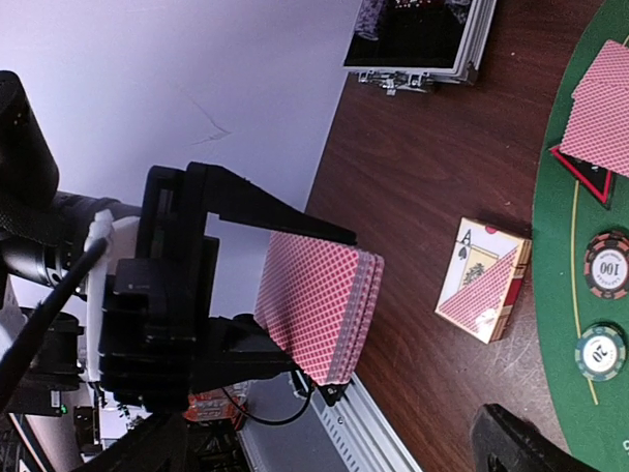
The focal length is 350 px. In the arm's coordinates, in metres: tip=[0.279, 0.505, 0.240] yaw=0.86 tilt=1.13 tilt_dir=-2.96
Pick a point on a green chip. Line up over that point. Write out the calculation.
Green chip: at (600, 355)
Where the gripper would land: (581, 345)
Error right in the image: about 0.015 m
Error up in the image: about -0.007 m
Image right, in the arm's axes = (cos(yaw), sin(yaw)) = (cos(0.86), sin(0.86)) = (0.652, 0.758)
Image up, in the arm's axes = (-sin(yaw), cos(yaw)) = (-0.758, 0.652)
Move = error right * image right + error up * image up = 0.015 * (0.652, 0.758) + (-0.007) * (-0.758, 0.652) = (0.015, 0.007) m
Goal = tip + move = (0.279, 0.505) + (0.015, 0.007) = (0.294, 0.512) m
Length of the move = sqrt(0.015^2 + 0.007^2) = 0.017 m
Lined up already (within 0.02 m)? 0.017 < 0.02, so yes
